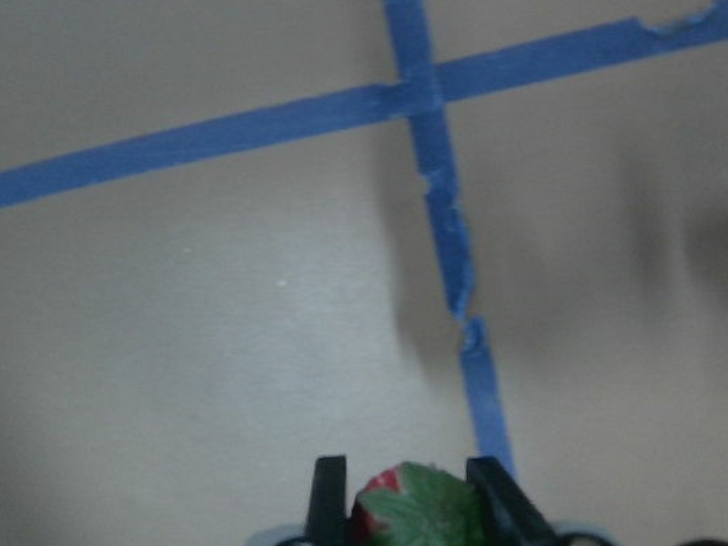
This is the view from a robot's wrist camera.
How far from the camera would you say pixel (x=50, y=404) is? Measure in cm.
21.4
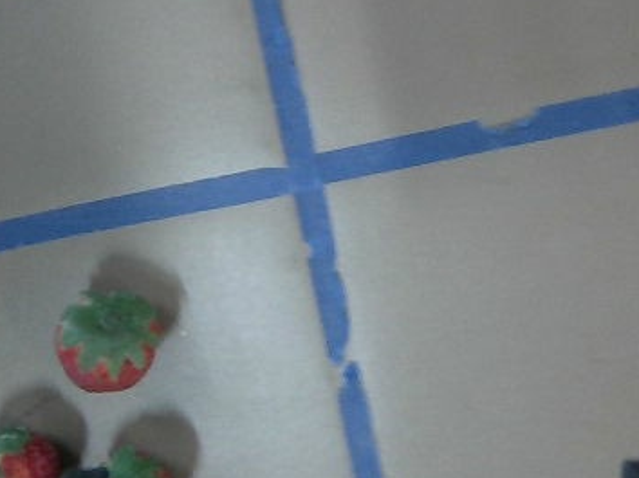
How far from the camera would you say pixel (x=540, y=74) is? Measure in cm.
24.4
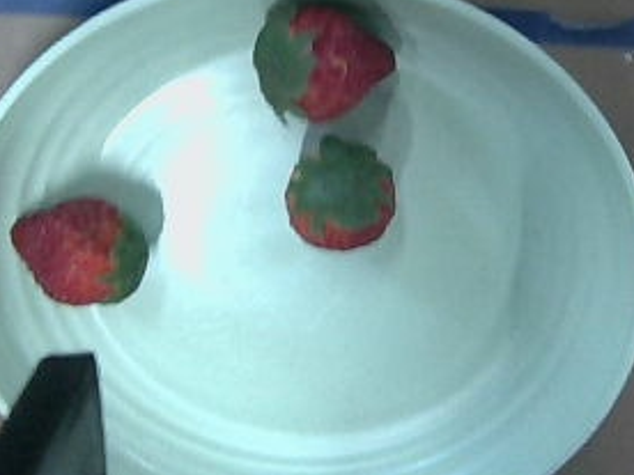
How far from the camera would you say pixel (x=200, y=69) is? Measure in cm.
29.0
